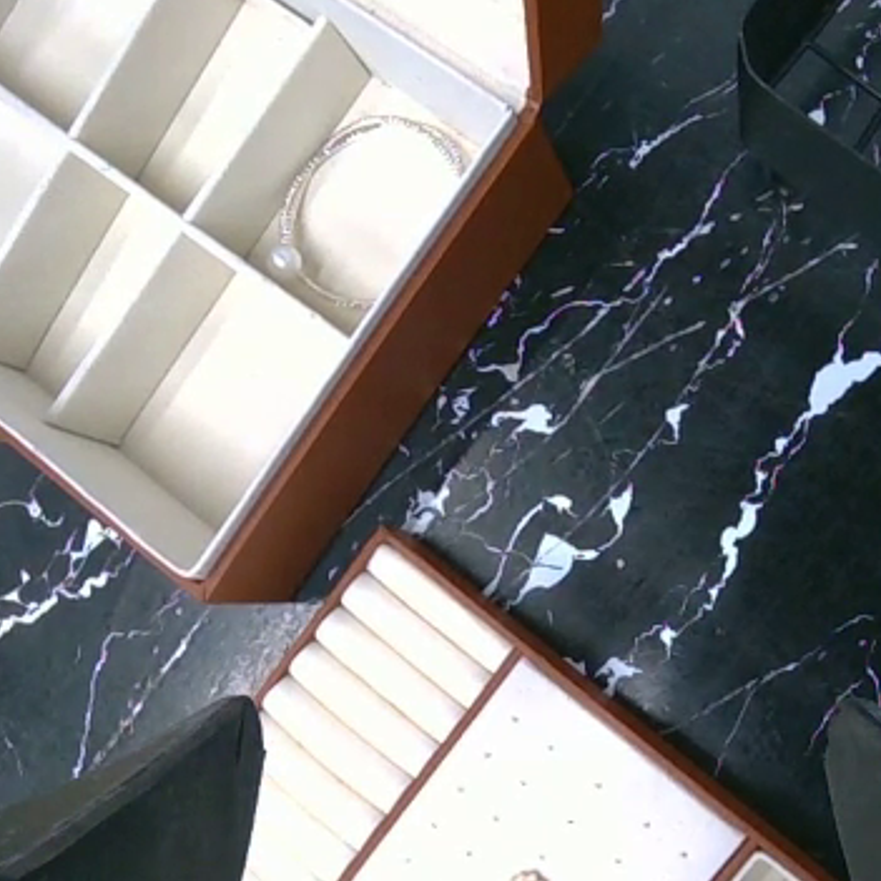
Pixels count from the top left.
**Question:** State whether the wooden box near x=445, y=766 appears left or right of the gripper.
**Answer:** Looks like left.

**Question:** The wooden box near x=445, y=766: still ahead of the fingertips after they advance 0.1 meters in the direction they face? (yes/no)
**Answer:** No.

